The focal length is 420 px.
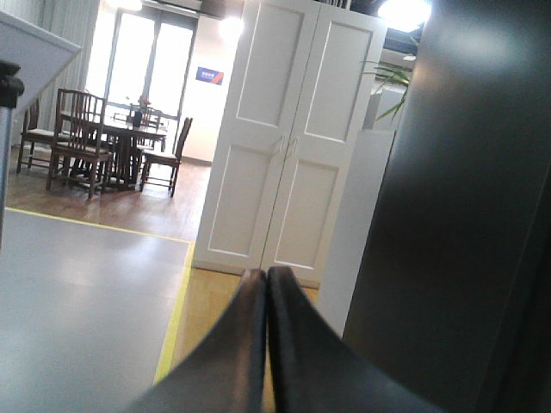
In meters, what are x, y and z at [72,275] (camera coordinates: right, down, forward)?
(-1.103, 0.516, 2.452)

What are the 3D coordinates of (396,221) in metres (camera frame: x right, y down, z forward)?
(0.318, 0.088, 1.041)

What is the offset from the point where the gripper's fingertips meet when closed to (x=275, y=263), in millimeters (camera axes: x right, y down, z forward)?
(65, 522, 2885)

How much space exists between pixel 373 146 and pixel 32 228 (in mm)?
2644

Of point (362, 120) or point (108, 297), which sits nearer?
point (108, 297)

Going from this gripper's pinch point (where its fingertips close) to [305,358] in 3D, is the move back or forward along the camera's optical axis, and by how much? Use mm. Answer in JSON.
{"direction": "back", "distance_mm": 48}

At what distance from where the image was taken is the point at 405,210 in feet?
3.295

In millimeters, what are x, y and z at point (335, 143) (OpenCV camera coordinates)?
(479, -293, 2936)

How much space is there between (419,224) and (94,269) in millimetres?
2205

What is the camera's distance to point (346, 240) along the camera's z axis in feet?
4.922

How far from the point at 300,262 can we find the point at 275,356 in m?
2.989

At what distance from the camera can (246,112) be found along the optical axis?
284.7 centimetres

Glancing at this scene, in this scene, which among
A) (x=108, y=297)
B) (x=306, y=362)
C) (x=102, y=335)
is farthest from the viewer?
(x=108, y=297)

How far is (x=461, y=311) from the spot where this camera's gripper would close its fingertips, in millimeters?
715

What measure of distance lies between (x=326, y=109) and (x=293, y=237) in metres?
0.913

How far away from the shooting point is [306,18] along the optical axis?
2.812 meters

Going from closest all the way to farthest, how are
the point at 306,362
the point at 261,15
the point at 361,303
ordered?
the point at 306,362 → the point at 361,303 → the point at 261,15

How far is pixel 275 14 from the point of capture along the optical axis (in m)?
2.790

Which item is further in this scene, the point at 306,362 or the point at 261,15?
the point at 261,15

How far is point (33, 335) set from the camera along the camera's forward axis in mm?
1814

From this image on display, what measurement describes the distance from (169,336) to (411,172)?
1489 mm

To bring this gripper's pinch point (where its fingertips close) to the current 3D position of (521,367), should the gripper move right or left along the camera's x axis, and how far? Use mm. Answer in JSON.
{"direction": "right", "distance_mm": 171}

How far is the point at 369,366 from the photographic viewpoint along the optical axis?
0.071 m

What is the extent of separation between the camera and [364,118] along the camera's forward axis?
293.6 cm

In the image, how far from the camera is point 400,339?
90.8 centimetres

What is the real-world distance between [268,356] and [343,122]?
9.526 ft

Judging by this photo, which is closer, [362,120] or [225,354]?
[225,354]
